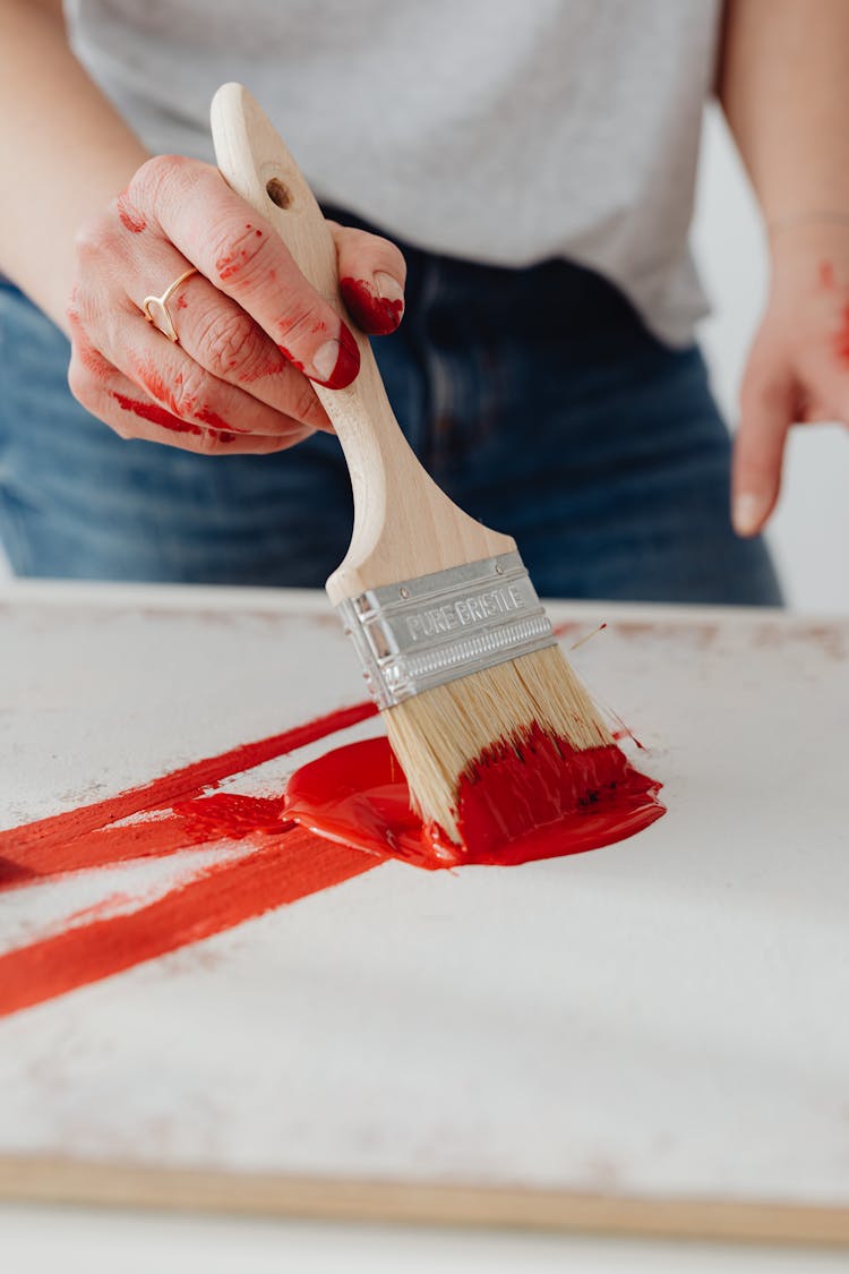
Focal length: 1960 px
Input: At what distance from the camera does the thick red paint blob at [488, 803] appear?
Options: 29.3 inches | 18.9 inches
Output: 18.9 inches
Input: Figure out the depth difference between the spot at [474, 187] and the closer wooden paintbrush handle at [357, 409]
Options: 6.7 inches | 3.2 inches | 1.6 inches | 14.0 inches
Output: 6.7 inches
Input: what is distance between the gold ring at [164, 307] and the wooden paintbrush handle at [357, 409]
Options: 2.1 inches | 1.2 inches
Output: 2.1 inches
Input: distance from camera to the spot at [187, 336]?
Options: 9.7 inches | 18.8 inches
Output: 18.8 inches
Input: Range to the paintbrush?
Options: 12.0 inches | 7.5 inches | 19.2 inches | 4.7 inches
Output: 19.2 inches
